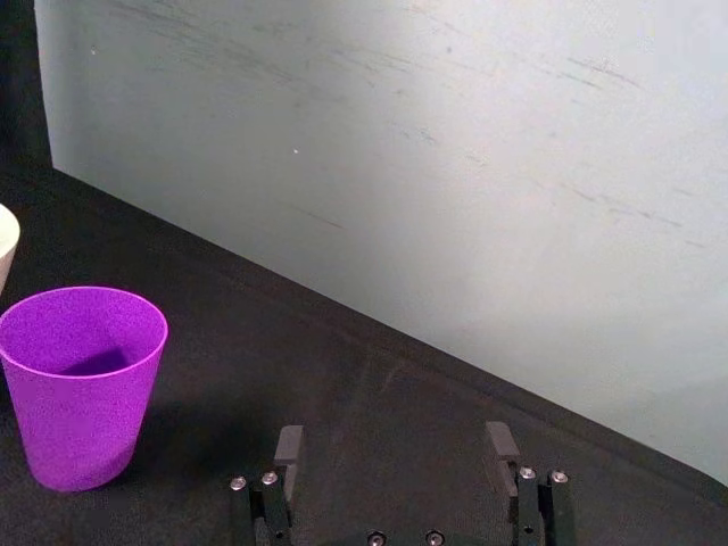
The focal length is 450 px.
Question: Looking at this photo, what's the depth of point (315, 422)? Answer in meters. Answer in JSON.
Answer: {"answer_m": 0.310}

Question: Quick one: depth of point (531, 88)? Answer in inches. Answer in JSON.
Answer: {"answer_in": 23.0}

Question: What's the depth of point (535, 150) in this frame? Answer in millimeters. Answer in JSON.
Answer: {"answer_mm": 610}

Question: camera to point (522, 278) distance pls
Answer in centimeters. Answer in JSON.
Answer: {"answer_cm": 67.8}

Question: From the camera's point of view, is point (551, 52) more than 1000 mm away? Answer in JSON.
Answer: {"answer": false}

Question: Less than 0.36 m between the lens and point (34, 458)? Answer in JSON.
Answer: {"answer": true}

